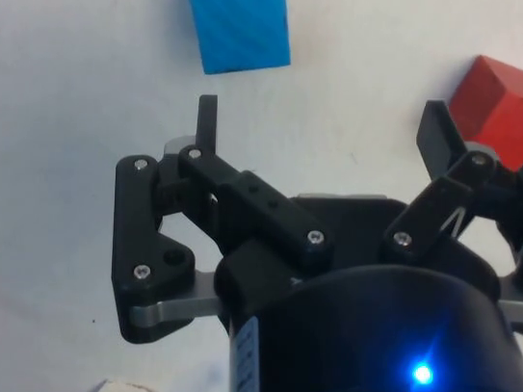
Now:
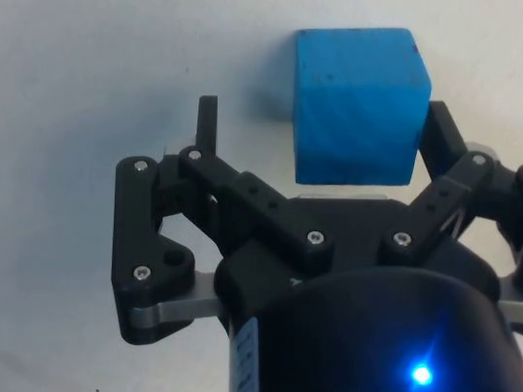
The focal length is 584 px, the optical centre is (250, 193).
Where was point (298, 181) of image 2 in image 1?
[205, 73]
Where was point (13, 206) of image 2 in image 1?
out of view
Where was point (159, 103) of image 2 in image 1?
[99, 37]
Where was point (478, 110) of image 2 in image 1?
[349, 12]
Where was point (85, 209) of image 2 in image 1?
[55, 141]
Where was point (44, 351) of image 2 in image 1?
[42, 285]
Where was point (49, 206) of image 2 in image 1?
[26, 142]
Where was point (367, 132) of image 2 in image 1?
[246, 21]
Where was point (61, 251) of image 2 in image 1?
[42, 185]
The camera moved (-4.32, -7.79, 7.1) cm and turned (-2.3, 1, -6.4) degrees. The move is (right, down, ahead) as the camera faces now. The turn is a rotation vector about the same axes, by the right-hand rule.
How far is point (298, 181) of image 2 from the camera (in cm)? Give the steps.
Match in image 1: (205, 73)
Lens distortion: small
Without the rotation = (205, 73) rotated by (2.3, -1, 6.4) degrees = (209, 43)
Shift in y = 43 − 181 = -138 px
Pixels from centre = 43 − 193 = -150 px
Depth = (focal length × move down − pixels from centre × move ahead) / shift = (584 × (-7.79) − (-150) × 7.1) / (-138) = (-4549.36 − (-1065)) / (-138) = -3484.36 / (-138) = 25.2 cm
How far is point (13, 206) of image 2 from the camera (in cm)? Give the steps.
Match in image 1: out of view, so can't triangulate
Depth ≈ 34.3 cm
